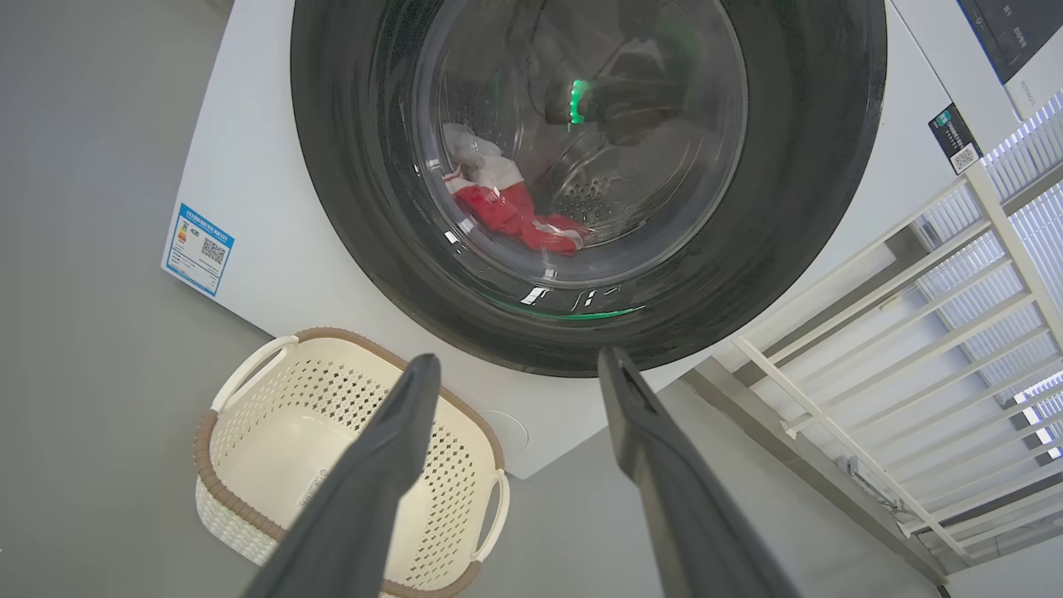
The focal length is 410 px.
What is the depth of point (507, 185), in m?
0.478
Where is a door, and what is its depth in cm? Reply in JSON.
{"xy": [356, 208], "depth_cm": 38.6}
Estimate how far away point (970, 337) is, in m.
1.314
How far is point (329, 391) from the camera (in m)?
0.507
